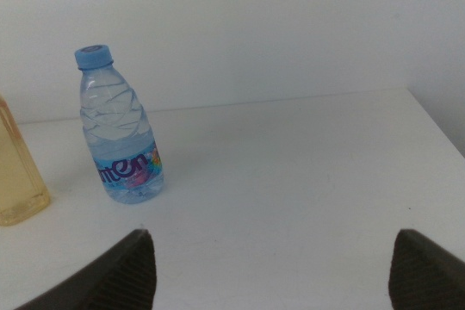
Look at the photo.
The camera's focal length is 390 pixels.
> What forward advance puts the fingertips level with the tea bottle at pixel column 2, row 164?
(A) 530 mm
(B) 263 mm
B
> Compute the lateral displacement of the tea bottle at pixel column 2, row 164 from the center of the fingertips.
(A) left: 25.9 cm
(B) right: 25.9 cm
A
